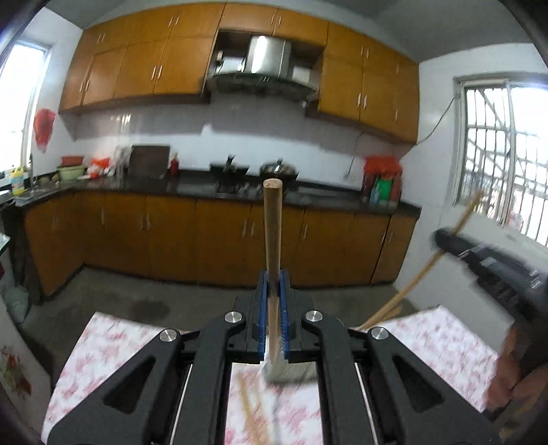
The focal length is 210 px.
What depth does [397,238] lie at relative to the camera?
1740 millimetres

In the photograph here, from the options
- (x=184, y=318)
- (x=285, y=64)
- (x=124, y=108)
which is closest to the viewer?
(x=184, y=318)

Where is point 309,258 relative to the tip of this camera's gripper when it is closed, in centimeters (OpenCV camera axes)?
(28.9, 24.9, 151.4)

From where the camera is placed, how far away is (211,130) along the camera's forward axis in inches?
68.97

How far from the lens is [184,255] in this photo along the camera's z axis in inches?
57.87

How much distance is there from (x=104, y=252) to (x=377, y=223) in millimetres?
2336

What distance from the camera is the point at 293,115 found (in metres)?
1.827

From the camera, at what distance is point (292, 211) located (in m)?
1.504

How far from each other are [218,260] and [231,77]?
1.366m

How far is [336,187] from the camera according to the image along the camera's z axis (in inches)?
82.63

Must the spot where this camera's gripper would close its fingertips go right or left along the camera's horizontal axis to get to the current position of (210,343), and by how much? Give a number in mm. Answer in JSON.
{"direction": "left", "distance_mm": 22}

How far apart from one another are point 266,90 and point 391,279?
7.106 ft

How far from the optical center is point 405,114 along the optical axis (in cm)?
158.5

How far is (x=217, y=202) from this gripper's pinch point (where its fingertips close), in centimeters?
133.1

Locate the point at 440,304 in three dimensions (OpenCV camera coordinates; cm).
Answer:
(144.0, 71.0, 128.9)

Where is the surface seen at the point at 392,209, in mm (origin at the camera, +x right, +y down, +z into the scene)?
(1129, -124, 1773)

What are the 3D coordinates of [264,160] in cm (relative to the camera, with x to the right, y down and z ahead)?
(-7.8, -57.5, 191.4)

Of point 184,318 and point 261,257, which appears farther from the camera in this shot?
point 261,257

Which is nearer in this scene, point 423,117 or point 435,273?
point 435,273

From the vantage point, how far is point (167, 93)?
1254 millimetres

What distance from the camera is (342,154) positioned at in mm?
2011

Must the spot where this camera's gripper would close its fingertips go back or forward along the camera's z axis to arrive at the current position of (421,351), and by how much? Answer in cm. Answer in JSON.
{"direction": "forward", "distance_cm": 29.1}

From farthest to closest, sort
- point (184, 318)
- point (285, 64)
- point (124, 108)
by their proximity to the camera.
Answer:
point (124, 108), point (285, 64), point (184, 318)

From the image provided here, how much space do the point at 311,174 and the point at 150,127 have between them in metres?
1.671

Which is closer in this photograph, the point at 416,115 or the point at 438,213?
the point at 438,213

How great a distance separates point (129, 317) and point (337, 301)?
1.611m

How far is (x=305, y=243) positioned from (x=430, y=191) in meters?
1.301
